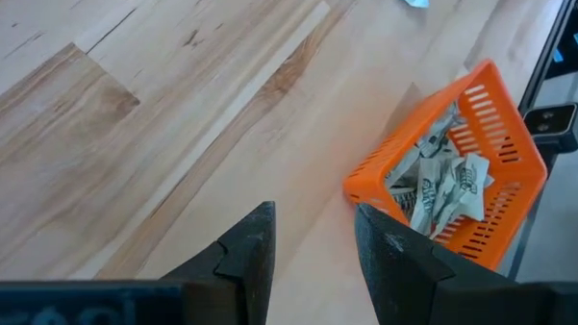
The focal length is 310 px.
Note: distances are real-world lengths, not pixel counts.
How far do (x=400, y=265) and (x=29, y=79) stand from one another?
18.4 centimetres

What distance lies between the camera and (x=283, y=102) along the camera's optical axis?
21.4 cm

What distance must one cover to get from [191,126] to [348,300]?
0.533ft

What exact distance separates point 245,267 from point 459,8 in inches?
14.11

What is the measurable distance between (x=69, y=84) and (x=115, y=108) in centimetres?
2.4

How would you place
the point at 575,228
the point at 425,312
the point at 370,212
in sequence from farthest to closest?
the point at 575,228, the point at 370,212, the point at 425,312

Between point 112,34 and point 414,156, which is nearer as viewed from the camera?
point 112,34

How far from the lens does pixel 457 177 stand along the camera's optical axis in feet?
0.805

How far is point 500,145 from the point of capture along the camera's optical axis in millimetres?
263

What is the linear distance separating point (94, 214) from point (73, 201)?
12 mm

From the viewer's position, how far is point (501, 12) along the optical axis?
13.80 inches

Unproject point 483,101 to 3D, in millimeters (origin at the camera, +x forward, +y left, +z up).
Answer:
(250, -157, 49)

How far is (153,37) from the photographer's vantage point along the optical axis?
0.588 feet

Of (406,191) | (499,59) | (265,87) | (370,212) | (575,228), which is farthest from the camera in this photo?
(575,228)

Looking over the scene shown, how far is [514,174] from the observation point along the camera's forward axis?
0.265 m

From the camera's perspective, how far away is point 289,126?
8.44 inches

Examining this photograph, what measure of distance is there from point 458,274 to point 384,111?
0.689 feet

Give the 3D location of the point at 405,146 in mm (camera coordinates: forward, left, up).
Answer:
(197, -74, 10)

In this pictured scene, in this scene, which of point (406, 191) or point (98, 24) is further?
point (406, 191)

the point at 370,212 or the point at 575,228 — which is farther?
the point at 575,228

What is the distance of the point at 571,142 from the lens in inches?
11.27

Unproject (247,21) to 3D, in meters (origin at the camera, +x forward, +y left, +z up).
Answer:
(0.207, 0.027, 0.093)

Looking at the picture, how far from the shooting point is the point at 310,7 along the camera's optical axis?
0.231m
